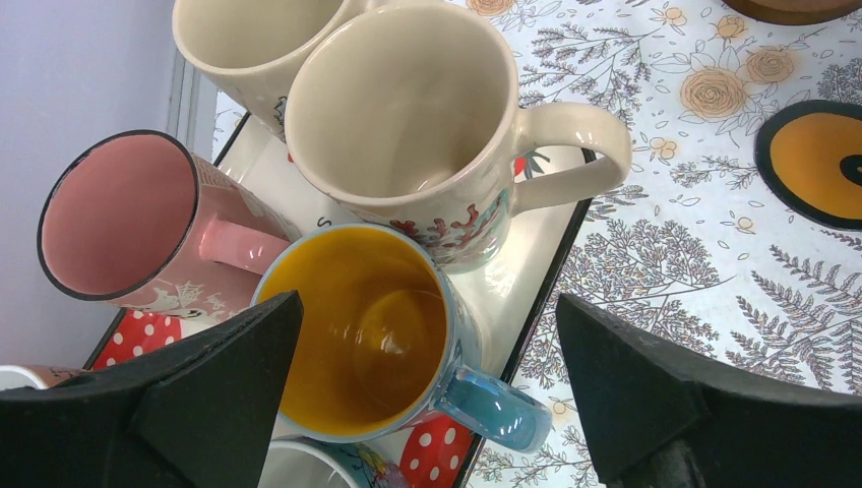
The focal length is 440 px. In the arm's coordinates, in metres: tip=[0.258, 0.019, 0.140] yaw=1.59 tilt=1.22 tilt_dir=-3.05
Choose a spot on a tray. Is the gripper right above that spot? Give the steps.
Tray: at (508, 275)
Spot straight below the gripper: (435, 312)
Offset right in the picture ≈ 0.025 m
Offset up in the picture ≈ 0.044 m
Picture right, in the arm's axes = (cos(yaw), sin(yaw)) = (cos(1.59), sin(1.59)) = (-0.019, 1.000)
Picture up, in the arm's axes = (-sin(yaw), cos(yaw)) = (-1.000, -0.019)
Move = offset right × picture right + offset up × picture up = 0.025 × (-0.019, 1.000) + 0.044 × (-1.000, -0.019) = (-0.044, 0.024) m
Goal = tip + move = (0.258, 0.019) + (-0.044, 0.024) = (0.214, 0.043) m
Distance to move = √((-0.044)² + 0.024²) = 0.050 m
Lined up (within 0.02 m)? 0.050 ≥ 0.02, so no
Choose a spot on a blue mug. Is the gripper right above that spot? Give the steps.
Blue mug: at (356, 325)
Spot straight below the gripper: (435, 312)
Offset right in the picture ≈ -0.067 m
Offset up in the picture ≈ 0.012 m, after correcting for the viewing angle (in raw pixels, the point is below the landing spot)
Picture right, in the arm's axes = (cos(yaw), sin(yaw)) = (cos(1.59), sin(1.59)) = (-0.019, 1.000)
Picture up, in the arm's axes = (-sin(yaw), cos(yaw)) = (-1.000, -0.019)
Move = offset right × picture right + offset up × picture up = -0.067 × (-0.019, 1.000) + 0.012 × (-1.000, -0.019) = (-0.011, -0.067) m
Goal = tip + move = (0.258, 0.019) + (-0.011, -0.067) = (0.247, -0.048) m
Distance to move = √((-0.011)² + (-0.067)²) = 0.068 m
Lined up (within 0.02 m)? 0.068 ≥ 0.02, so no
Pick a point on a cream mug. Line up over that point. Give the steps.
Cream mug: at (406, 112)
Spot straight below the gripper: (435, 312)
Offset right in the picture ≈ -0.021 m
Offset up in the picture ≈ 0.113 m
Picture right, in the arm's axes = (cos(yaw), sin(yaw)) = (cos(1.59), sin(1.59)) = (-0.019, 1.000)
Picture up, in the arm's axes = (-sin(yaw), cos(yaw)) = (-1.000, -0.019)
Move = offset right × picture right + offset up × picture up = -0.021 × (-0.019, 1.000) + 0.113 × (-1.000, -0.019) = (-0.113, -0.023) m
Goal = tip + move = (0.258, 0.019) + (-0.113, -0.023) = (0.145, -0.004) m
Distance to move = √((-0.113)² + (-0.023)²) = 0.115 m
Lined up before the move (within 0.02 m)? 0.115 ≥ 0.02, so no
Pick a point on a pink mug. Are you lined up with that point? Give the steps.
Pink mug: at (117, 214)
Spot straight below the gripper: (435, 312)
Offset right in the picture ≈ -0.175 m
Offset up in the picture ≈ 0.062 m
Picture right, in the arm's axes = (cos(yaw), sin(yaw)) = (cos(1.59), sin(1.59)) = (-0.019, 1.000)
Picture up, in the arm's axes = (-sin(yaw), cos(yaw)) = (-1.000, -0.019)
Move = offset right × picture right + offset up × picture up = -0.175 × (-0.019, 1.000) + 0.062 × (-1.000, -0.019) = (-0.059, -0.176) m
Goal = tip + move = (0.258, 0.019) + (-0.059, -0.176) = (0.199, -0.157) m
Distance to move = √((-0.059)² + (-0.176)²) = 0.186 m
Lined up (within 0.02 m)? 0.186 ≥ 0.02, so no
